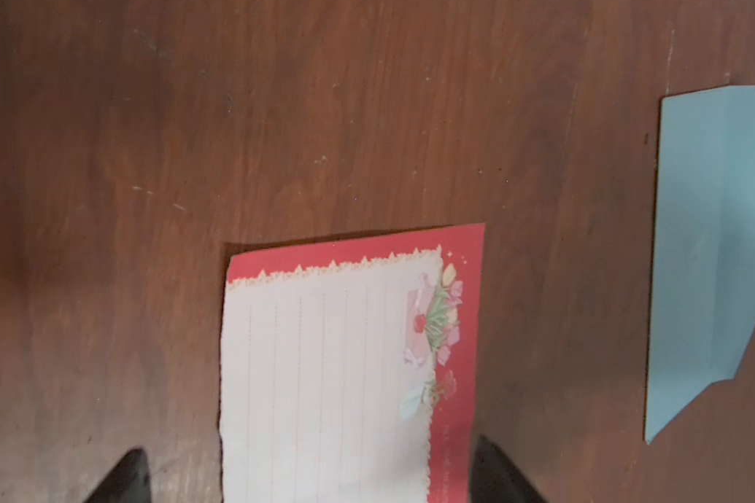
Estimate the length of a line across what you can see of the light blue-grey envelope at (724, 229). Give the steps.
Real span ≈ 21.8 cm
Edge pixels: (717, 382), (732, 86)
Span in pixels = √((732 − 717)² + (382 − 86)²) = 296 px
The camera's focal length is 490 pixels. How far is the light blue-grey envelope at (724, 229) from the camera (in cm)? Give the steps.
Distance from the camera = focal length × real span / span in pixels = 490 × 21.8 / 296 = 36.1 cm
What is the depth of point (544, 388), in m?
0.256
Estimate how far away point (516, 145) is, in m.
0.220
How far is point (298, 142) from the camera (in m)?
0.156
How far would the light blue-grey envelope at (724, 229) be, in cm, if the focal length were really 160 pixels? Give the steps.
Distance from the camera = focal length × real span / span in pixels = 160 × 21.8 / 296 = 11.8 cm
